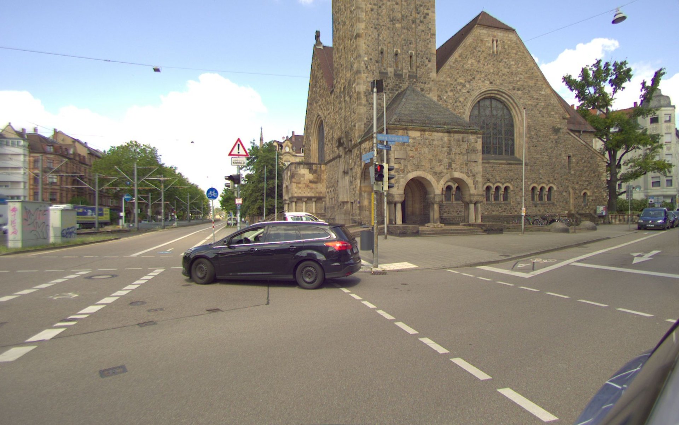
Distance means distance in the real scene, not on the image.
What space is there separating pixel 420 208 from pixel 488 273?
19344 millimetres

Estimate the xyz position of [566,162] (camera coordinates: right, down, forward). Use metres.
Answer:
(23.05, -4.37, 34.96)

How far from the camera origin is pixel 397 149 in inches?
868

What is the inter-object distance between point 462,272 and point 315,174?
27970 mm

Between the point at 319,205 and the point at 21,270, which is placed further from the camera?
the point at 319,205

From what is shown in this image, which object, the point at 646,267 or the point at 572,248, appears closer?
the point at 646,267

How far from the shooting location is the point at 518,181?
3332cm

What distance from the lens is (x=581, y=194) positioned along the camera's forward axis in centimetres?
3677

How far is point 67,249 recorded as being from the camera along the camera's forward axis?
54.9 ft

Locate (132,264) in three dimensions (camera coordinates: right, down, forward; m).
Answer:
(-6.85, 1.81, 11.86)

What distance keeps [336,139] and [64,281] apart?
24.7 m

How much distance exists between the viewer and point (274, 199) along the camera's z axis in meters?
48.8

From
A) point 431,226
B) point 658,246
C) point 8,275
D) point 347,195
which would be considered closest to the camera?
point 8,275

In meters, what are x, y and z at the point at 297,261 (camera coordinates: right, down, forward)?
(-0.83, 1.13, 7.76)

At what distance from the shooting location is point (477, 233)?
2159 centimetres

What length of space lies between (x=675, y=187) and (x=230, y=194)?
7413 cm

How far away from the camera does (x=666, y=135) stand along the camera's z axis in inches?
2339

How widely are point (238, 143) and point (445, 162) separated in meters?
14.3

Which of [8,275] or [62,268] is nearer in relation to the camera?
[8,275]

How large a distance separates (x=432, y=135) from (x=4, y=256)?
21996 mm

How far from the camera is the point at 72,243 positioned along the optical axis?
61.7 feet

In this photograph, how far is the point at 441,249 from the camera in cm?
1421

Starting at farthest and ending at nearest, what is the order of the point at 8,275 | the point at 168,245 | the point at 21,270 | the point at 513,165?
the point at 513,165 > the point at 168,245 > the point at 21,270 > the point at 8,275
